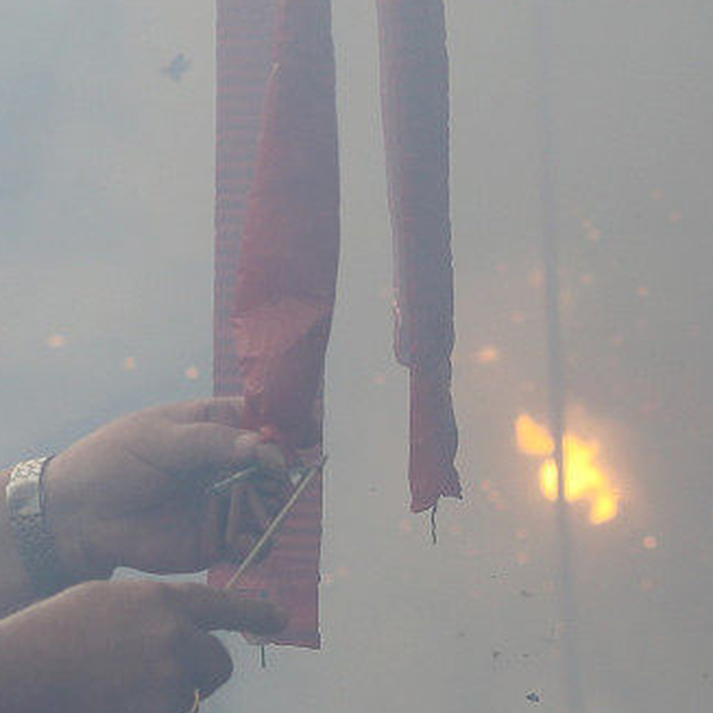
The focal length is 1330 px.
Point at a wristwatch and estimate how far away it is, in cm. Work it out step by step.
Location: (33, 526)
Edges: (20, 463), (49, 594)
Apparent size = sqrt((49 - 20)^2 + (594 - 463)^2) = 134 px
True size: about 6.3 cm
Depth = focal length * true size / apparent size = 1330 * 6.3 / 134 = 62.5 cm
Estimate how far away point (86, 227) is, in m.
0.780
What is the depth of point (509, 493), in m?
0.751
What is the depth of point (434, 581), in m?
0.756
